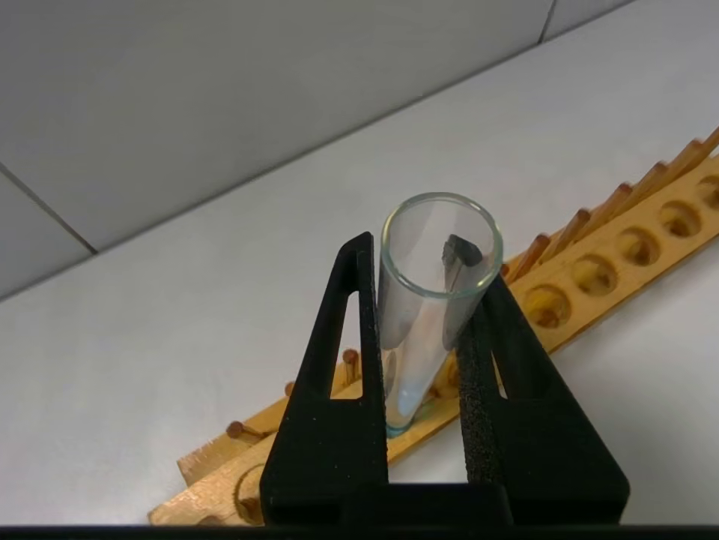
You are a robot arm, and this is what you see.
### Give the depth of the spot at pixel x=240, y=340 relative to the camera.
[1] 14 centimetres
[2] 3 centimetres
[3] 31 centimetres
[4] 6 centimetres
[3] 31 centimetres

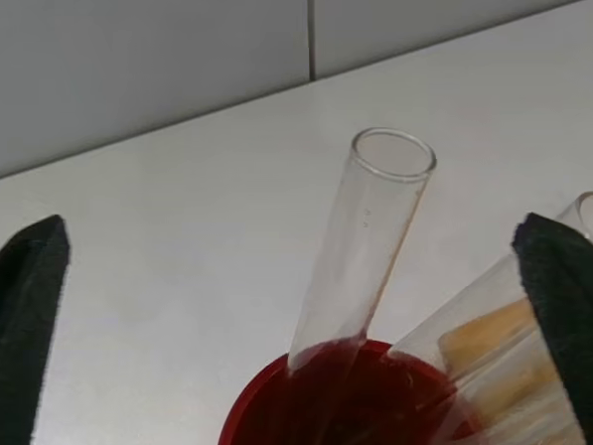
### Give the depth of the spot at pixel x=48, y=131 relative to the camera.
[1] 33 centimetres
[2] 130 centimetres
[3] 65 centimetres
[1] 33 centimetres

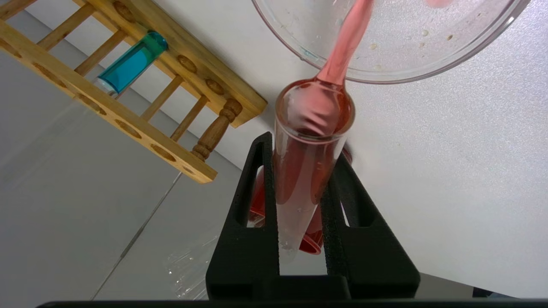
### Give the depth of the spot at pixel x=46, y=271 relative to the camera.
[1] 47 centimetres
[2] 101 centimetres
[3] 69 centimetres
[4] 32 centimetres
[4] 32 centimetres

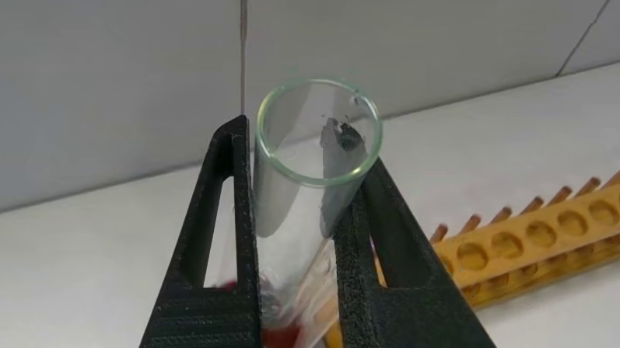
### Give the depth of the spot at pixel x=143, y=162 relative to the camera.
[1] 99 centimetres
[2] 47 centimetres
[2] 47 centimetres

